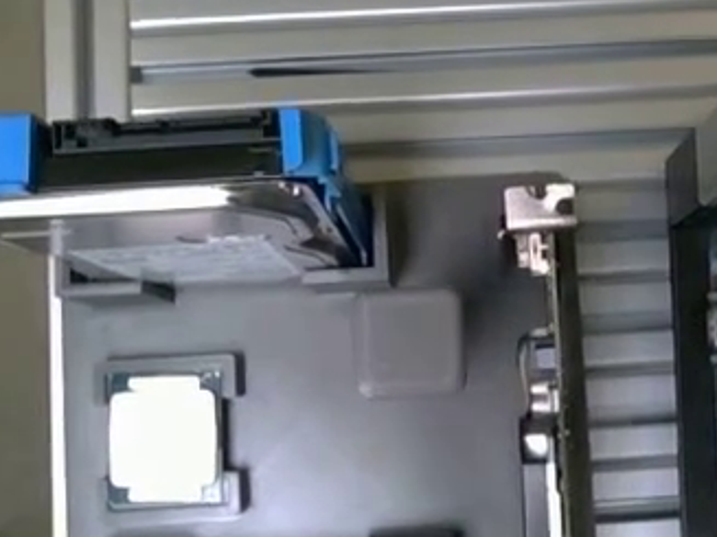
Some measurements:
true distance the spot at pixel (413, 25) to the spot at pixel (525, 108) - 6.1 cm.
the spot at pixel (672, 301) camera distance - 35.4 cm.
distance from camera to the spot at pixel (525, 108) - 37.4 cm.
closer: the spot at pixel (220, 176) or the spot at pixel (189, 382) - The spot at pixel (220, 176).
